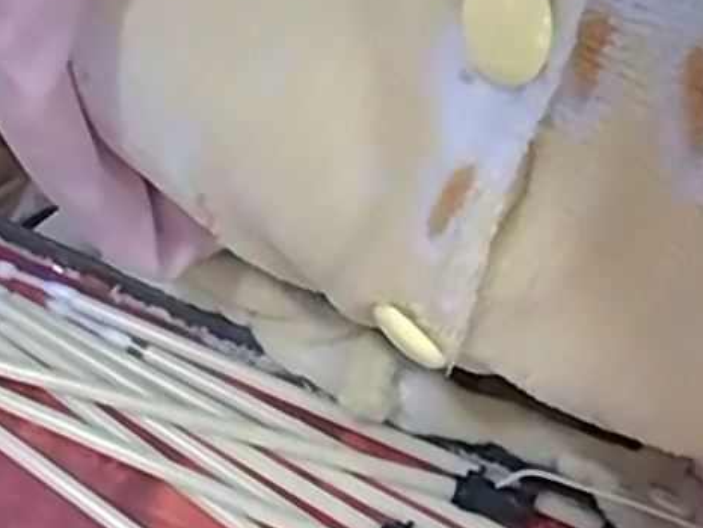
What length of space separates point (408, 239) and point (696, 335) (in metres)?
0.062

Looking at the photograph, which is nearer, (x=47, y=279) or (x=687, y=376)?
(x=687, y=376)

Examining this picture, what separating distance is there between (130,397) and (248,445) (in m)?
0.039

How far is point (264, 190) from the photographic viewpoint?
0.245 m

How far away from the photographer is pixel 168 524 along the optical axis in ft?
1.064

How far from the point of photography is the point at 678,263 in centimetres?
20.7

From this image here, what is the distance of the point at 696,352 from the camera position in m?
0.213

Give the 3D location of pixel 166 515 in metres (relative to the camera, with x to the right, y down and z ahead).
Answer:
(-0.055, 0.075, 0.326)

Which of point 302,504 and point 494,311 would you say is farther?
point 302,504

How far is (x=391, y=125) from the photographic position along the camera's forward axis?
8.84 inches

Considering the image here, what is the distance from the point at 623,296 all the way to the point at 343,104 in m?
0.069

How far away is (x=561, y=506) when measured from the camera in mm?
332

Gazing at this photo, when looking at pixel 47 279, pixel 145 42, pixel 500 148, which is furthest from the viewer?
pixel 47 279

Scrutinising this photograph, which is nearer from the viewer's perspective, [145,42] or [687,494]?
[145,42]

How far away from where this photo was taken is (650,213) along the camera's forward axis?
207 millimetres

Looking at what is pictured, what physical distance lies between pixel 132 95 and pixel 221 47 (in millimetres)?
26

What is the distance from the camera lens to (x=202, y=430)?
32.9 cm

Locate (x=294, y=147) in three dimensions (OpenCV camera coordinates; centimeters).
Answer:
(-1.2, -2.5, 23.6)

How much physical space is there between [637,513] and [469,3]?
0.171 metres

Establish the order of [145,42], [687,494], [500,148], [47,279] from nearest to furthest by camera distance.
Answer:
[500,148], [145,42], [687,494], [47,279]

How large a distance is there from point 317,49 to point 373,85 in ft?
0.045

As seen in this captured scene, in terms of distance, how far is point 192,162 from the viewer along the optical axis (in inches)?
9.75

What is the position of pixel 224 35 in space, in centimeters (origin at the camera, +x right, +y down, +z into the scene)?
(-2.7, -4.8, 22.9)
